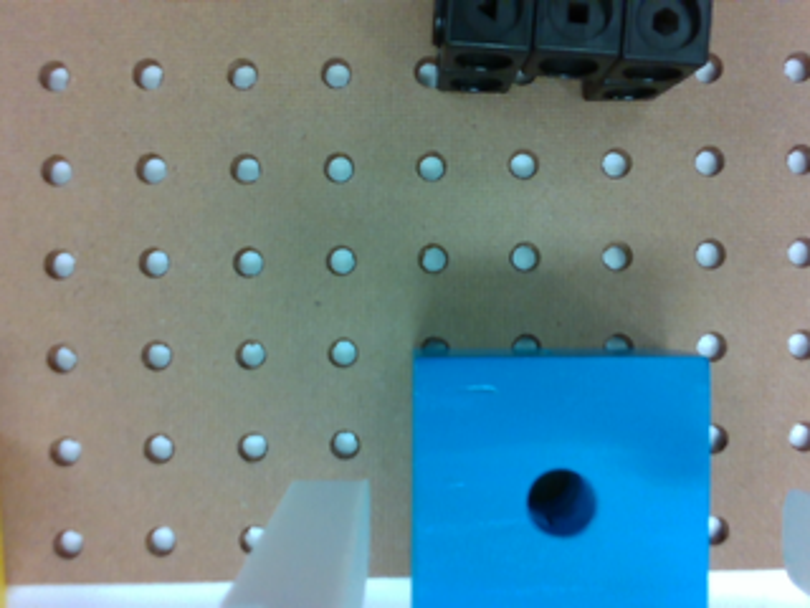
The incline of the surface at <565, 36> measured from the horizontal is 12 deg.
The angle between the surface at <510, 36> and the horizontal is 8 deg.
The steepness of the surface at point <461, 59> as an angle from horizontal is 89 deg.
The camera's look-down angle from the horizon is 89 deg.
